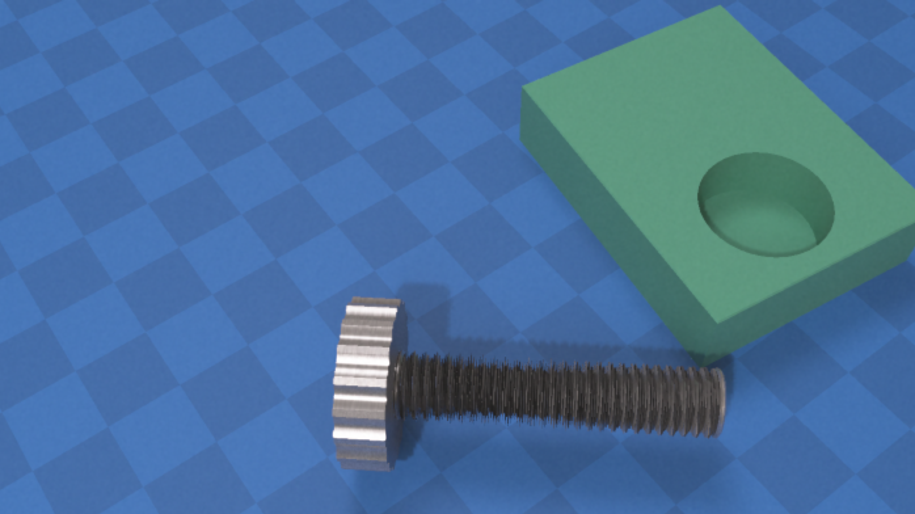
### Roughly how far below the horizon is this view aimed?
54°

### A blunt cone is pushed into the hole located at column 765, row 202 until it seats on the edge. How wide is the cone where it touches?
0.042 m

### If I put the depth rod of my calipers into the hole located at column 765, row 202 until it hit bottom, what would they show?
0.019 m

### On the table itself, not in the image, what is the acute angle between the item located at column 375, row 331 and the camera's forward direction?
83°

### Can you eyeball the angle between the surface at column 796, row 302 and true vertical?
0°

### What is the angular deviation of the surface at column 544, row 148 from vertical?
0°

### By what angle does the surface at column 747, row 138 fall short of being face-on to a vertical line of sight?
0°

